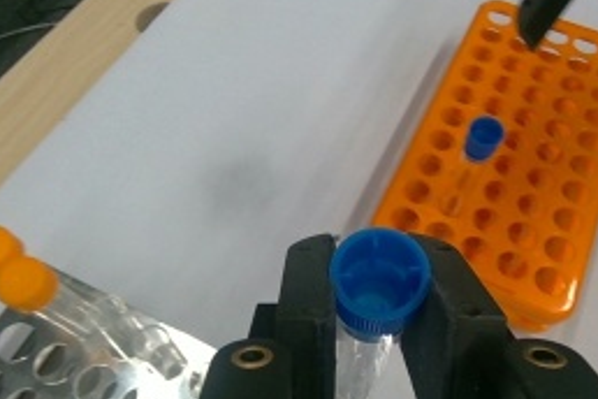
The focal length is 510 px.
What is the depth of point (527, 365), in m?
0.07
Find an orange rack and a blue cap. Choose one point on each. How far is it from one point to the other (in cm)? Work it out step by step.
Orange rack: pixel (522, 230), depth ≈ 30.5 cm
Blue cap: pixel (378, 267), depth ≈ 9.6 cm
Difference in the image plane ≈ 11.2 cm
Depth difference = 30.5 - 9.6 = 20.9 cm
Straight-line distance = sqrt(difference in the image plane^2 + depth difference^2) = sqrt(11.2^2 + 20.9^2) = 23.7 cm
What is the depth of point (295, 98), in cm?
40.6
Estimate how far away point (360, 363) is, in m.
0.12
